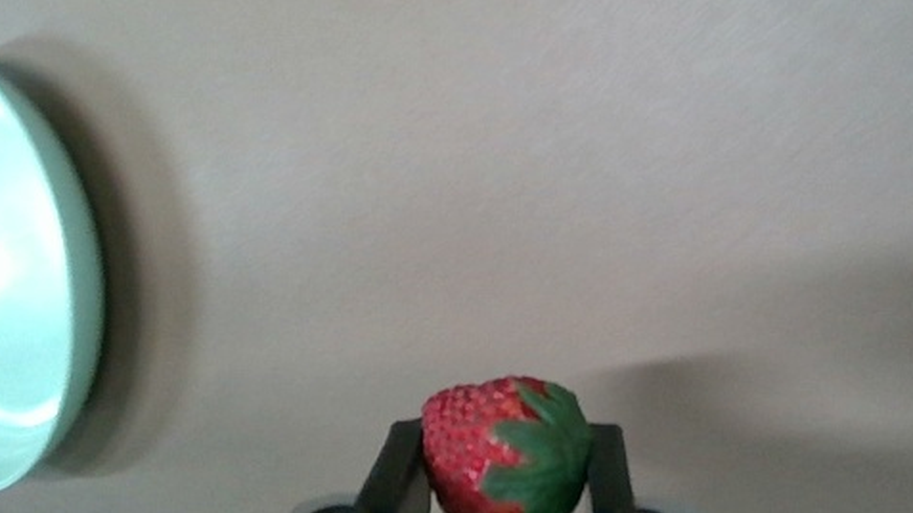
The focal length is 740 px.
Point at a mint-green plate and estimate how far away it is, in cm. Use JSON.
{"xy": [22, 251], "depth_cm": 32.2}
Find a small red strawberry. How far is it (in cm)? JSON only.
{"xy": [510, 439], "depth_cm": 14.2}
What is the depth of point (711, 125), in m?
0.202
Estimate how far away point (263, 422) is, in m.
0.284
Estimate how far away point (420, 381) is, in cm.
25.0
